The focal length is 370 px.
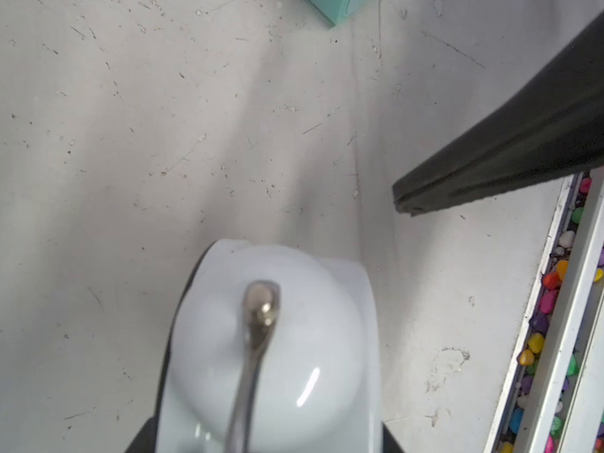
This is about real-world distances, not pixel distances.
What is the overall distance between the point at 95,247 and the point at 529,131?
188 mm

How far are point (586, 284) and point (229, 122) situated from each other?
0.771 feet

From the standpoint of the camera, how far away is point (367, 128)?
0.22 metres

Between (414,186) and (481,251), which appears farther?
(481,251)

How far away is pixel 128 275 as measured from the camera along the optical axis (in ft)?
0.61

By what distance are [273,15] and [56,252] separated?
169 millimetres

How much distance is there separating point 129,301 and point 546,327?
25.1 cm

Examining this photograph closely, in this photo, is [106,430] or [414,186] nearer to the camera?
[414,186]

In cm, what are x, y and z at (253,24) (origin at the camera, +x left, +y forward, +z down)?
(2.8, 20.8, -10.7)

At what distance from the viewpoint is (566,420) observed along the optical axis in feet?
0.78

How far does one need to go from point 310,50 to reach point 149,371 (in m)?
0.19

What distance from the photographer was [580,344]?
241 millimetres

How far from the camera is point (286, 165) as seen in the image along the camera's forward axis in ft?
0.68

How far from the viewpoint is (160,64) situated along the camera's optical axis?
0.20m

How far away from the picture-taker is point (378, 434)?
7.5 centimetres

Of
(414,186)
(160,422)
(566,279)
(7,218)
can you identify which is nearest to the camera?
(160,422)

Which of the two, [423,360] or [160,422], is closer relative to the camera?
[160,422]

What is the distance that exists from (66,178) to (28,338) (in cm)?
7.9

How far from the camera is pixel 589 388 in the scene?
240mm

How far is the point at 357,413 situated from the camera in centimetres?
7.4

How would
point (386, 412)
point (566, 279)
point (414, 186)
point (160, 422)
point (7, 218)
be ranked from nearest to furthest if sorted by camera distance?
point (160, 422) → point (414, 186) → point (7, 218) → point (386, 412) → point (566, 279)

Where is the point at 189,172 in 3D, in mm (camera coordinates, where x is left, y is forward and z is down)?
(62, 196, -28)

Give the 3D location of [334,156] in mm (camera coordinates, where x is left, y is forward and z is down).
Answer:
(-17, 213, -37)
